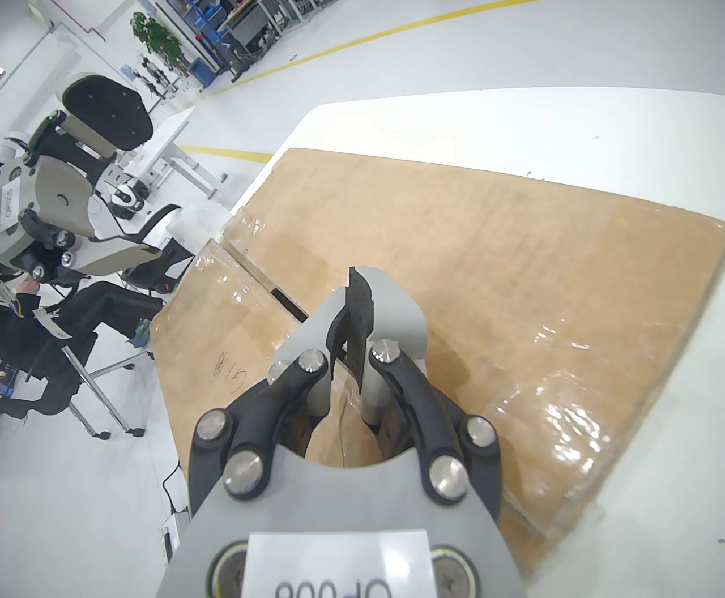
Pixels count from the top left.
Is the box at column 481, row 265 nearer to the camera than the spot at column 267, row 453, or the other way round?
Answer:
spot at column 267, row 453
dist the spot at column 117, row 200 to the box at column 481, row 265? Use cm. Digits only.
Answer:
468.0
How far is the spot at column 527, row 76 from the spot at column 117, row 244? Use cm. Digits only.
Answer:
164.5
What distance is the spot at column 94, row 89 from the camera at? Use cm. Digits only.
Answer:
16.2
